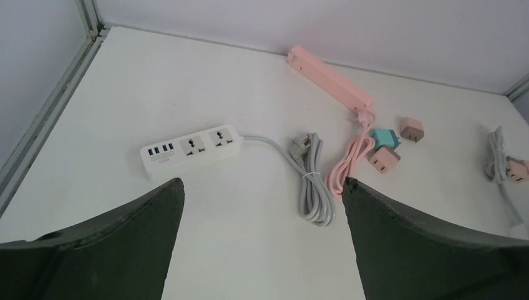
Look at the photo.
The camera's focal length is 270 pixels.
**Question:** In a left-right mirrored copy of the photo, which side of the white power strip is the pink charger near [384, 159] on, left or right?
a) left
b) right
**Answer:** a) left

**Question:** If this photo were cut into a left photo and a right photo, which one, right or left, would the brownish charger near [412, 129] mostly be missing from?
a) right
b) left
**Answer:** b) left

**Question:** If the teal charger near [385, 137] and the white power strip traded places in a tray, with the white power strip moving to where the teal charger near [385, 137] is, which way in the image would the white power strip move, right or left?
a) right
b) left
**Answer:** a) right

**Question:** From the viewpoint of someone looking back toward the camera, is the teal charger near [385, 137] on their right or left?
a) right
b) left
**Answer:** b) left

